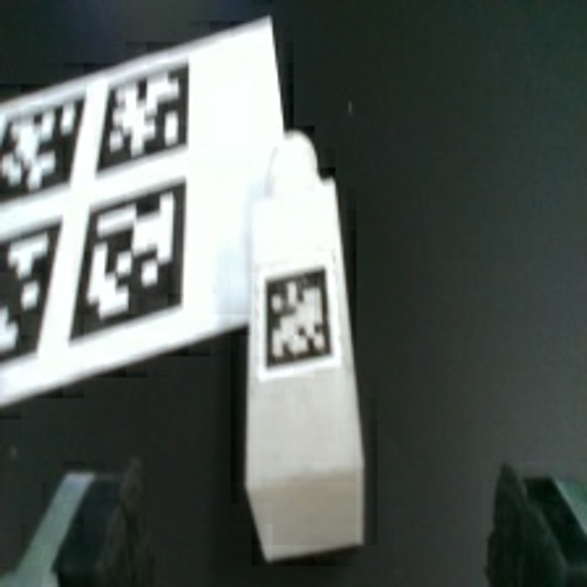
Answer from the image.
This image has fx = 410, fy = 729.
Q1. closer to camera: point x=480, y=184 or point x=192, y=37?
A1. point x=480, y=184

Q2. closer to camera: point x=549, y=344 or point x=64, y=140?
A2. point x=549, y=344

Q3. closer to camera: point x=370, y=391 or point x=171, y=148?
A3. point x=370, y=391

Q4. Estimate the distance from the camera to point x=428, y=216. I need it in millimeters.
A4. 174 mm

